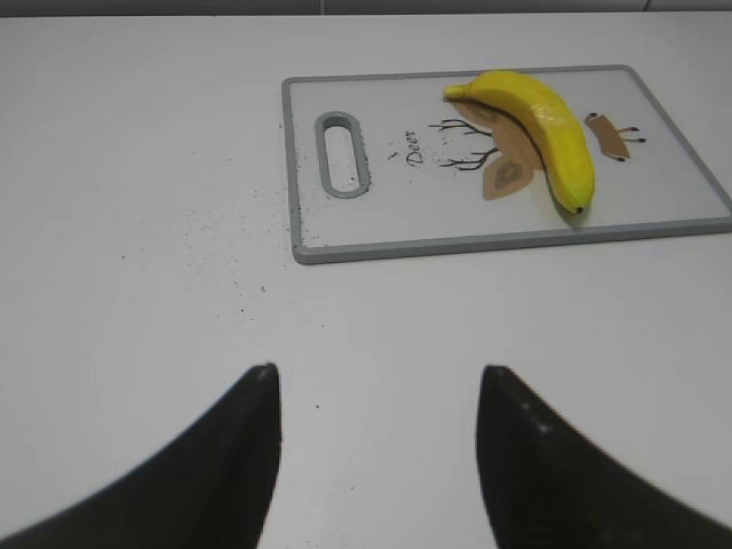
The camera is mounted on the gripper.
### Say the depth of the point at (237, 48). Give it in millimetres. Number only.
592

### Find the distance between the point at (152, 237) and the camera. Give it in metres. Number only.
0.431

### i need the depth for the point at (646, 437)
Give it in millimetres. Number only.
340

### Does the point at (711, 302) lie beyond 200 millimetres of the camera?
yes

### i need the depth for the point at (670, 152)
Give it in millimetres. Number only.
497

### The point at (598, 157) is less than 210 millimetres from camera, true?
no

